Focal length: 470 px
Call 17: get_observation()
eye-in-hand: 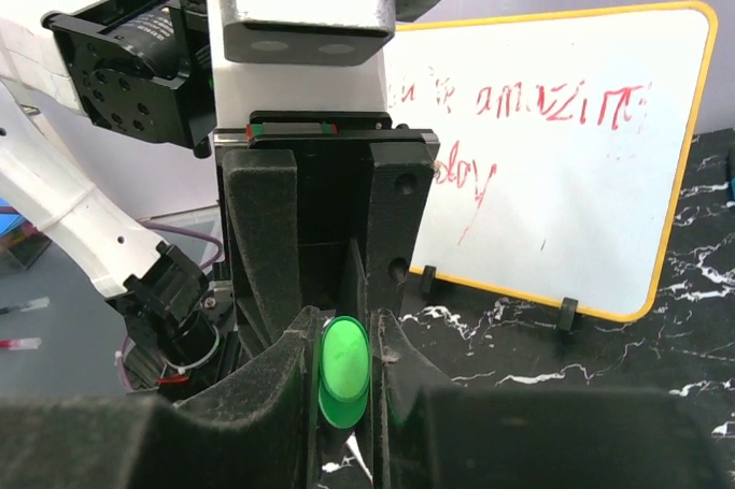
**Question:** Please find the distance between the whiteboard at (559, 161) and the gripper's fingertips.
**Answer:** about 37.1 cm

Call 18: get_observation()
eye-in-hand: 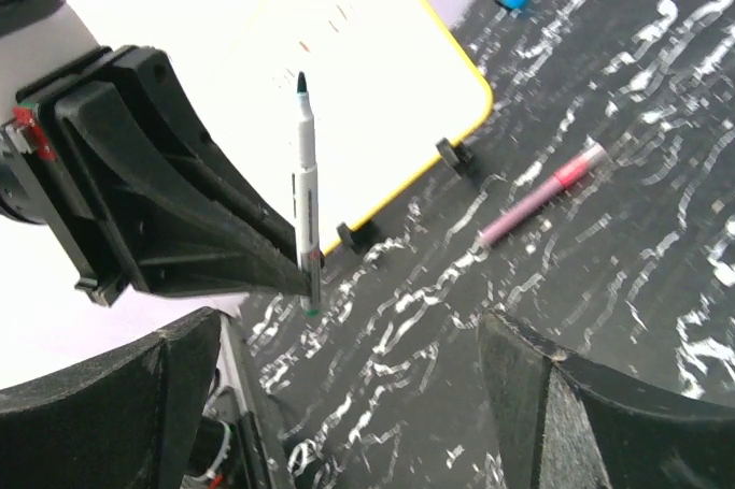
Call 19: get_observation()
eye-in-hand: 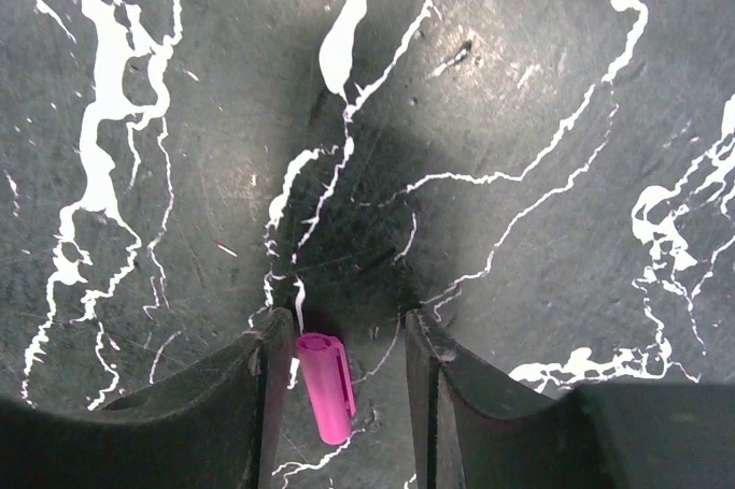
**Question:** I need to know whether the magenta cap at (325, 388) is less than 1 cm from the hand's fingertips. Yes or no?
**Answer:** no

